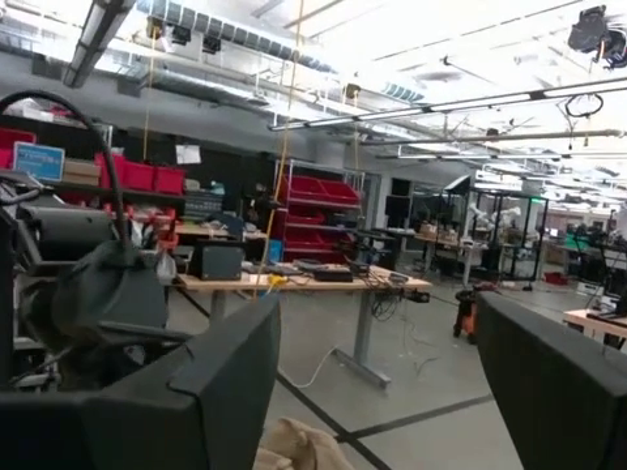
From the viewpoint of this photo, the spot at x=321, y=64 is 16ft away.
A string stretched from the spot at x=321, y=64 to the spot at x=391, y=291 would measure 10ft.
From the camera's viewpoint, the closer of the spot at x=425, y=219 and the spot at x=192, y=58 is the spot at x=192, y=58.
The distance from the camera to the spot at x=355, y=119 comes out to 18ft.
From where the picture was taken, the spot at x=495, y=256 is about 19ft away.
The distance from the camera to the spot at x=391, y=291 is 9ft.
